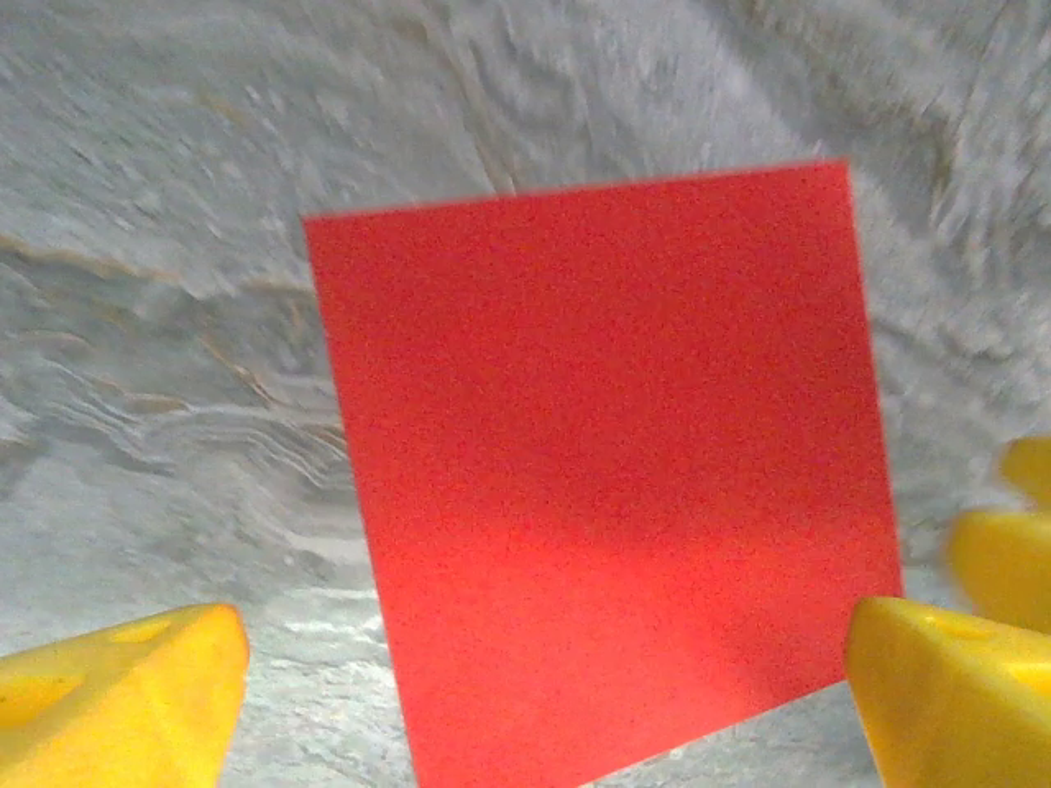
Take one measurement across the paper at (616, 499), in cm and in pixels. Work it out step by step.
True size ≈ 19.4 cm
Opposite edges: (575, 190), (650, 753)
Size in pixels = sqrt((650 - 575)^2 + (753 - 190)^2) = 568 px
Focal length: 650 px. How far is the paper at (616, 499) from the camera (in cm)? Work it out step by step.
Depth = focal length * true size / size in pixels = 650 * 19.4 / 568 = 22.2 cm
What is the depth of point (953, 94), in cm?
25.5
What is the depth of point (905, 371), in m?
0.252
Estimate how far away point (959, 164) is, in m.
0.257
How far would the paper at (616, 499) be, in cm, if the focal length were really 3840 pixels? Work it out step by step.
Depth = focal length * true size / size in pixels = 3840 * 19.4 / 568 = 131.2 cm
